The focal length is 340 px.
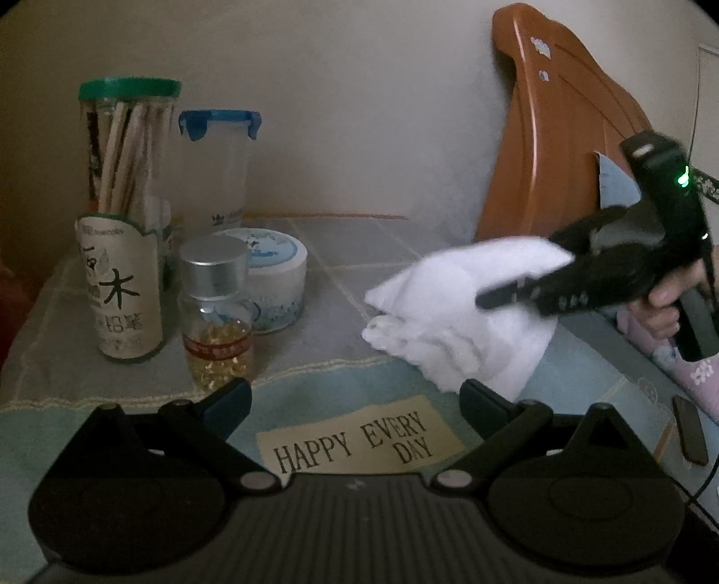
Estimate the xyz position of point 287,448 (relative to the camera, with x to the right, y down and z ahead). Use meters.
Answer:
(-0.036, 0.078, 0.164)

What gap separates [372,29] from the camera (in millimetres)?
385

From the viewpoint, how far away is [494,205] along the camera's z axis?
52.8 centimetres

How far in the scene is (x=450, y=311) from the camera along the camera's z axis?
23.9 centimetres

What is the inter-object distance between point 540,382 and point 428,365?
113mm

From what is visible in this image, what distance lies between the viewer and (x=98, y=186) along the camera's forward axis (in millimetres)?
131

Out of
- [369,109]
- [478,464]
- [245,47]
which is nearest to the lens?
[478,464]

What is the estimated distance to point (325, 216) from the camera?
0.544 meters

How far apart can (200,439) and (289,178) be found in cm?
47.4

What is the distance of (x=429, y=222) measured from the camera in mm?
608

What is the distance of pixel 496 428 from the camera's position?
10.0 centimetres

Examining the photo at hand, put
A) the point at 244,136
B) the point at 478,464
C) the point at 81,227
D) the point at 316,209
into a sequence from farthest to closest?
1. the point at 316,209
2. the point at 244,136
3. the point at 81,227
4. the point at 478,464

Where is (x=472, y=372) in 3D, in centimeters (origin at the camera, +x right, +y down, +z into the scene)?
(7.9, 4.8, 21.5)

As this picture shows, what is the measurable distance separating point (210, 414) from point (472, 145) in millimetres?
615

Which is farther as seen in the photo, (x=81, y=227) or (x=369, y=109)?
(x=369, y=109)

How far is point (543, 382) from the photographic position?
251mm

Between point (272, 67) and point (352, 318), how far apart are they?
381 millimetres

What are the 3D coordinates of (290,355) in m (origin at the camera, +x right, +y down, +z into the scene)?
(-0.046, 0.038, 0.232)

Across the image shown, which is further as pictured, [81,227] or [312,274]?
[312,274]

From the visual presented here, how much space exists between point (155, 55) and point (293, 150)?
0.260 metres

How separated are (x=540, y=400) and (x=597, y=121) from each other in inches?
27.57

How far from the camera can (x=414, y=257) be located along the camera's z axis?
0.451 m
